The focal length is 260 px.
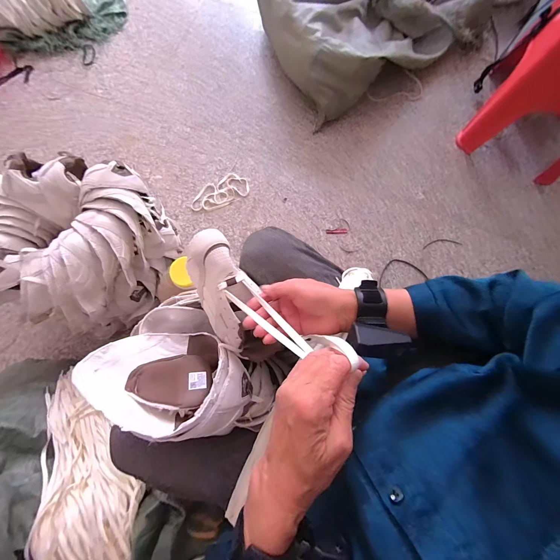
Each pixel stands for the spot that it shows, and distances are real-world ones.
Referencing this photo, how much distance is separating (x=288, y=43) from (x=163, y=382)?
1115 mm

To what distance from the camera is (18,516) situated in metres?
0.494

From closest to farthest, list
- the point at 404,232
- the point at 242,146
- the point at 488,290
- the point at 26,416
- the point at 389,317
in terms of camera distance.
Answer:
the point at 488,290 → the point at 389,317 → the point at 26,416 → the point at 404,232 → the point at 242,146

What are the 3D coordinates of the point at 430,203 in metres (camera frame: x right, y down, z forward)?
(0.526, -0.266, 0.910)

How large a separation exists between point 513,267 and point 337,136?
2.491ft

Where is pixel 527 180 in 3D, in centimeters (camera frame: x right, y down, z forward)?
(86.2, -34.7, 90.9)

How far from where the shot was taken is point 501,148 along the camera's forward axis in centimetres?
95.6

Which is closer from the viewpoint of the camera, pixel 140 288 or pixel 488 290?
pixel 488 290

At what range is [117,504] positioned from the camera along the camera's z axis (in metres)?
0.554

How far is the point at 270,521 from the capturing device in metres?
0.207

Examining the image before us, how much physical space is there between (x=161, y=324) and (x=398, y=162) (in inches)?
37.20

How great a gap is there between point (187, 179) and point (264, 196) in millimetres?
295

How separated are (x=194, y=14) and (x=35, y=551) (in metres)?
1.749

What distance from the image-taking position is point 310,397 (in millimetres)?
207

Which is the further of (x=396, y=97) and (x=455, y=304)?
(x=396, y=97)

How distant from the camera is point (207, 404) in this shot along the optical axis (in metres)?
0.342

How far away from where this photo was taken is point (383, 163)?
0.946 meters

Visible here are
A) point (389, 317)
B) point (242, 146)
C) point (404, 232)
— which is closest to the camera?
point (389, 317)

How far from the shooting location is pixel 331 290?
0.326 metres

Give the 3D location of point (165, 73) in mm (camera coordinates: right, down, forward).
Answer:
(-461, -832, 1048)

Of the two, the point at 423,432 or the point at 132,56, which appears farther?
the point at 132,56

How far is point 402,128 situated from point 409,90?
0.183m

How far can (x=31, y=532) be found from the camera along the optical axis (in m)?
0.498
